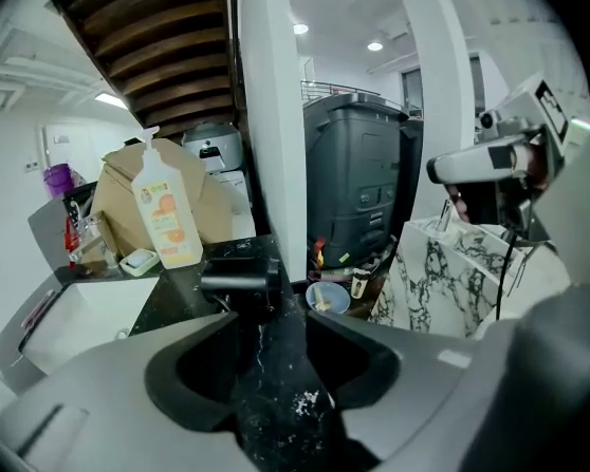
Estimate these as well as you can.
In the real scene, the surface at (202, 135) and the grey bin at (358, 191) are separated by 1.259 m, point to point.
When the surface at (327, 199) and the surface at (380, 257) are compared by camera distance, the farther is the surface at (380, 257).
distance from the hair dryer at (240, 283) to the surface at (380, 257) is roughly 1.081 m
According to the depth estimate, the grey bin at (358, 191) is 0.782 m from the camera.
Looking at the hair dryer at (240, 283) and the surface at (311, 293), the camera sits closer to the hair dryer at (240, 283).
